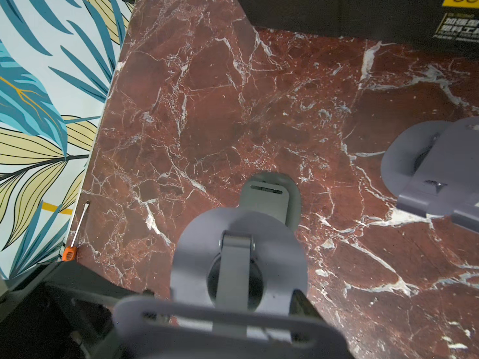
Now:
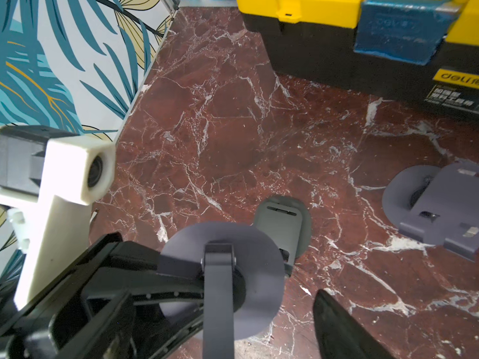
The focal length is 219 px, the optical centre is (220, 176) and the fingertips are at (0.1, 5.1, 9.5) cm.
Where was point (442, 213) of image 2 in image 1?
[449, 181]
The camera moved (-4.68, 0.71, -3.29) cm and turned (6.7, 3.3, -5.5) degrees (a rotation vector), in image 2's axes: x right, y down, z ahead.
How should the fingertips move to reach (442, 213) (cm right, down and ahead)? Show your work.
Same point in image 1: (449, 181)
Lens distortion: small
Corrected for the turn = (449, 181) rotated by (-6.7, -3.3, 5.5) degrees = (425, 226)
Parallax in x = 425 - 442 = -17 px
Pixels from centre = 425 - 220 = 205 px
Depth = (focal length * move right - pixels from centre * move ahead) / parallax = (219 * (-4.68) - 205 * (-3.29)) / (-17) = (-1024.92 - (-674.45)) / (-17) = -350.47 / (-17) = 20.6 cm
Right of the camera ~ 20.9 cm
Down from the camera ~ 3.2 cm
Offset = (right, down, depth) - fingertips = (20.9, 3.2, 20.6) - (0.1, 5.1, 9.5) = (20.8, -1.9, 11.1) cm
Would closing now pinch that exact spot? no
